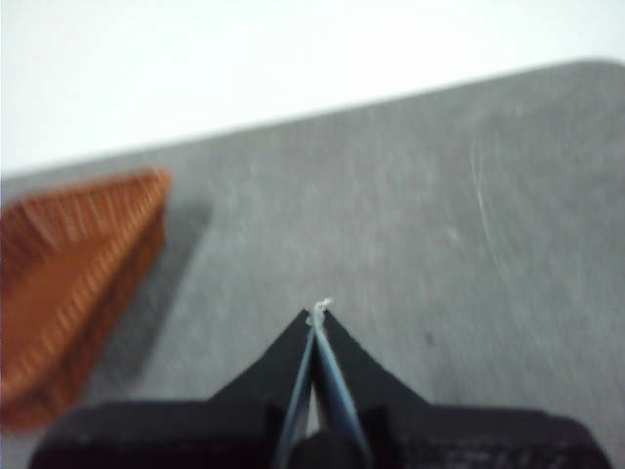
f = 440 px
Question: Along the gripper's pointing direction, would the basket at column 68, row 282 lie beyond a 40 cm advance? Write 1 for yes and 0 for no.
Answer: 0

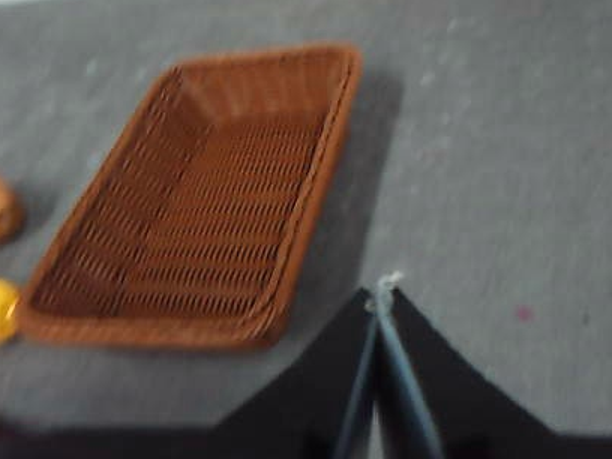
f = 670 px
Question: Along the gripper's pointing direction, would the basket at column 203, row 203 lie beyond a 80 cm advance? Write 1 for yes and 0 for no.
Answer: 0

